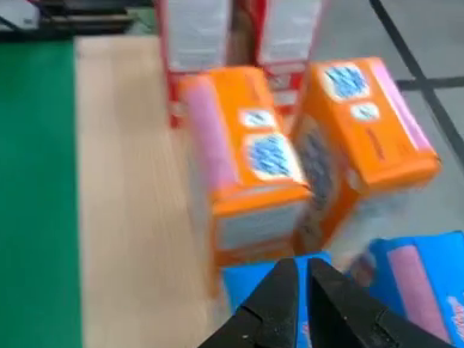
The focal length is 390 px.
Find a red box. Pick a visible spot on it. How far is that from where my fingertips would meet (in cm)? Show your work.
Where the fingertips would meet: at (309, 280), depth ≈ 10.9 cm
Red box: at (195, 19), depth ≈ 22.8 cm
Ahead = object depth − fingertip depth = 22.8 − 10.9 = 11.9 cm
Right of the fingertips ≈ -5.5 cm
Down from the fingertips ≈ -13.3 cm
Straight-line distance = √(ahead² + right² + down²) = √(11.9² + (-5.5)² + (-13.3)²) = 18.7 cm
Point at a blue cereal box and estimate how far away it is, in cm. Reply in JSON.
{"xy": [415, 273], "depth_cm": 14.2}
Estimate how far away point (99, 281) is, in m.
0.248
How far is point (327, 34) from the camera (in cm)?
187.4
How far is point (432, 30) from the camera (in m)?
2.022
